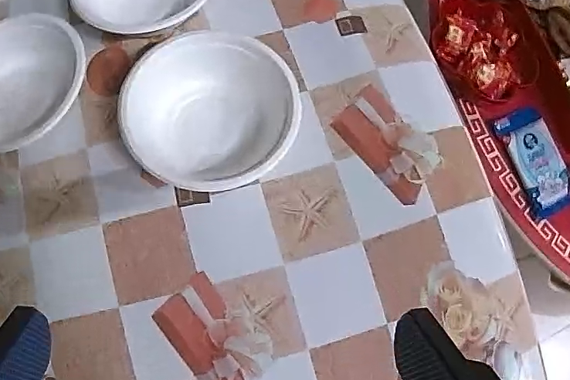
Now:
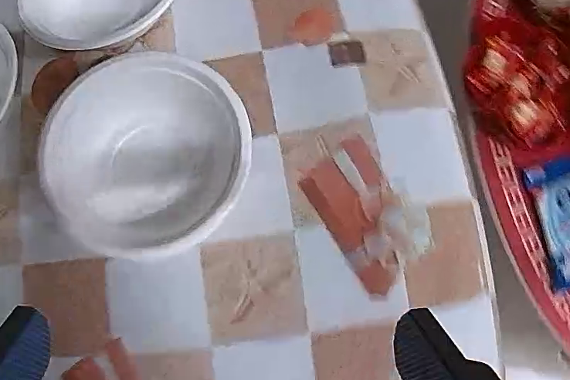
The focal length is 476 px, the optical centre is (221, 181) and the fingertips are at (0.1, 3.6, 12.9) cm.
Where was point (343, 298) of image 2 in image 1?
[382, 209]
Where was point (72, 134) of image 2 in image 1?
[141, 104]
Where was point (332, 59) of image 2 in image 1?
[340, 31]
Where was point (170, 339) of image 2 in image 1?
[247, 264]
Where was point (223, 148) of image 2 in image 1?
[274, 102]
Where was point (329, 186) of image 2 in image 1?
[355, 125]
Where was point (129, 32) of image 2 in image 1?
[178, 17]
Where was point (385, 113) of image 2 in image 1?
[388, 67]
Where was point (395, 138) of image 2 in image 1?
[399, 85]
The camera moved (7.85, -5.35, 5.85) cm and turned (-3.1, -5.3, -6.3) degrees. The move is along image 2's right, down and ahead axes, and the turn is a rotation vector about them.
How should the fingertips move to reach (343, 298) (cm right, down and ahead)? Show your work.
Match in image 1: (382, 209)
Lens distortion: small
With the camera's turn undone = (382, 209) rotated by (3.1, 5.3, 6.3) degrees = (429, 204)
Parallax in y = 204 - 298 = -94 px
Pixels from centre = 204 - 181 = 23 px
Depth = (focal length * move down - pixels from centre * move ahead) / parallax = (476 * (-5.35) - 23 * 5.85) / (-94) = (-2546.6 - 134.55) / (-94) = -2681.15 / (-94) = 28.5 cm
Right of the camera: about 7.6 cm
Down from the camera: about 7.3 cm
From the fingertips = (right, down, depth) - fingertips = (7.6, 7.3, 28.5) - (0.1, 3.6, 12.9) = (7.5, 3.7, 15.6) cm
Between the fingers? no
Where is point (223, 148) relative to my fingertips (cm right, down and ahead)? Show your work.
Match in image 1: (274, 102)
Lens distortion: small
With the camera's turn undone = (274, 102) rotated by (3.1, 5.3, 6.3) degrees = (330, 83)
Parallax in x = 330 - 223 = 107 px
Pixels from centre = 330 - 221 = 109 px
Depth = (focal length * move right - pixels from centre * move ahead) / parallax = (476 * 7.85 - 109 * 5.85) / 107 = (3736.6 - 637.65) / 107 = 3098.95 / 107 = 29.0 cm
Right of the camera = (x - centre x) * depth / focal length = (223 - 221) * 29.0 / 476 = 0.1 cm
Down from the camera = (y - centre y) * depth / focal length = (148 - 181) * 29.0 / 476 = -2.0 cm
From the fingertips = (right, down, depth) - fingertips = (0.1, -2.0, 29.0) - (0.1, 3.6, 12.9) = (0.0, -5.6, 16.1) cm
Between the fingers? no
